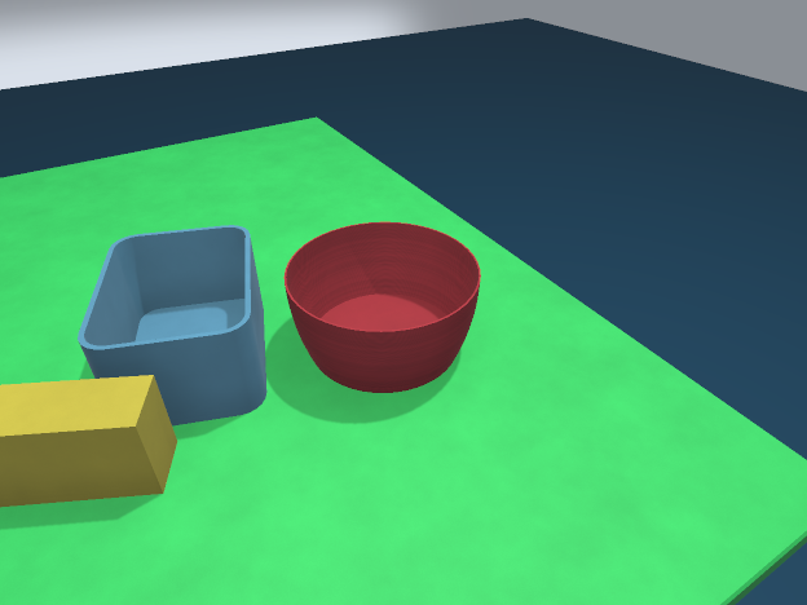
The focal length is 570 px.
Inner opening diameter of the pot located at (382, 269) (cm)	17.0 cm
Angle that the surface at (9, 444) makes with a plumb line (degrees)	0°
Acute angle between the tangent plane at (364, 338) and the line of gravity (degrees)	1°
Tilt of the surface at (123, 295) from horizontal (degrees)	90°
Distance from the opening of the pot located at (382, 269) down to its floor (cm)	7.9 cm
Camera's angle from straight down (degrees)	53°
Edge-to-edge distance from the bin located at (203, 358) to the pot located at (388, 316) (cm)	2.8 cm
